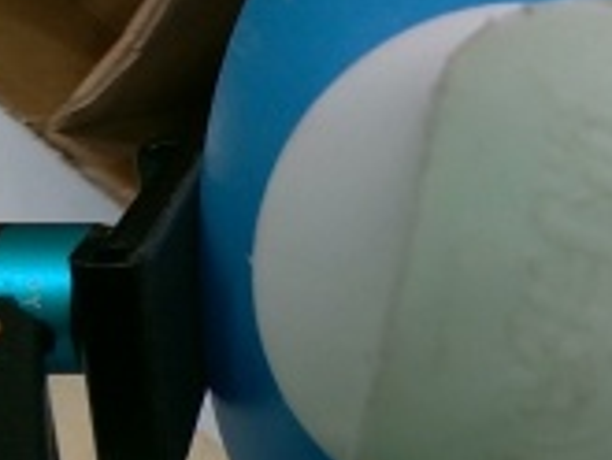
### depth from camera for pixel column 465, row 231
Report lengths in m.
0.061 m or so.

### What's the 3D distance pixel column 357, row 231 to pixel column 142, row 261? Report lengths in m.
That's roughly 0.026 m.

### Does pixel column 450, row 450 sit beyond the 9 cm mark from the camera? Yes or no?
no

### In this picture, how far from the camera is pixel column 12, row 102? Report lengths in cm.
Its depth is about 19.2 cm.

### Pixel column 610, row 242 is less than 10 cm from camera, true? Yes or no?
yes

